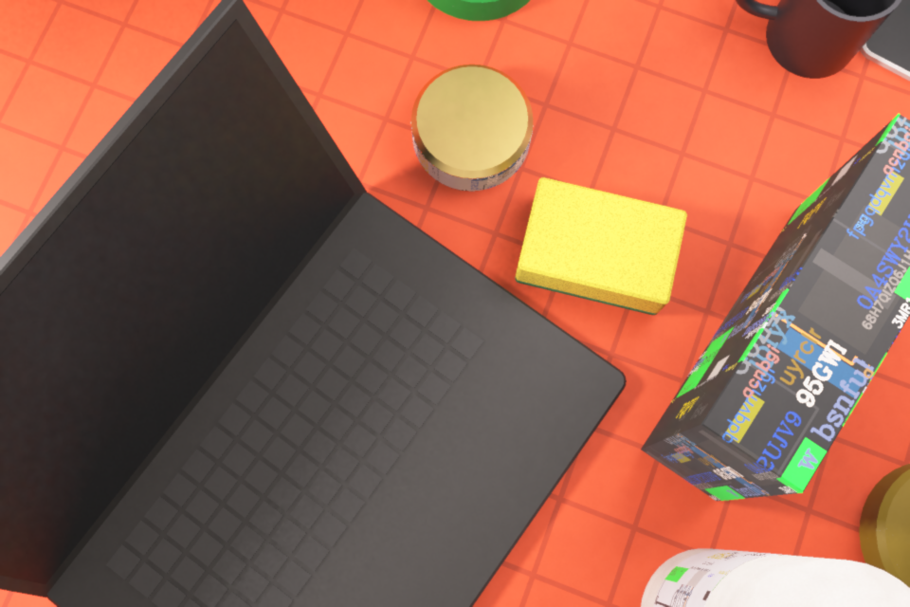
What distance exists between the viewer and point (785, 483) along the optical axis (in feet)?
1.644

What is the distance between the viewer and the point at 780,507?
659 millimetres

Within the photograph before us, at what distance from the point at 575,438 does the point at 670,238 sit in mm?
147

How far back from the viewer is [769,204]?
70.6 centimetres

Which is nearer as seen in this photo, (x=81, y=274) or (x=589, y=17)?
(x=81, y=274)

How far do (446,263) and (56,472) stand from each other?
28.1 cm

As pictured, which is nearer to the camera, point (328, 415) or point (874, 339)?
point (874, 339)

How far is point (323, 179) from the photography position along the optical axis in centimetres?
64.7

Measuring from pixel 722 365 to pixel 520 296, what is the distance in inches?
6.81

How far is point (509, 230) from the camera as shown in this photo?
2.299 feet

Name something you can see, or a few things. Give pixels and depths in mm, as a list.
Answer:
- box (799,336): 513 mm
- can (471,127): 681 mm

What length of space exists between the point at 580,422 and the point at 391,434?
0.413 feet

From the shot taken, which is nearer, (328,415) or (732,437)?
(732,437)

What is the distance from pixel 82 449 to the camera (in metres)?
0.589

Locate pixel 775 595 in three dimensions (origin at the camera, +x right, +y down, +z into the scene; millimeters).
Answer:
(136, 124, 419)

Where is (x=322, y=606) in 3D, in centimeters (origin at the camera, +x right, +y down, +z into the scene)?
(-8.5, 19.4, 63.3)

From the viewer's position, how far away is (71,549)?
0.630m

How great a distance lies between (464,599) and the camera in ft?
2.079
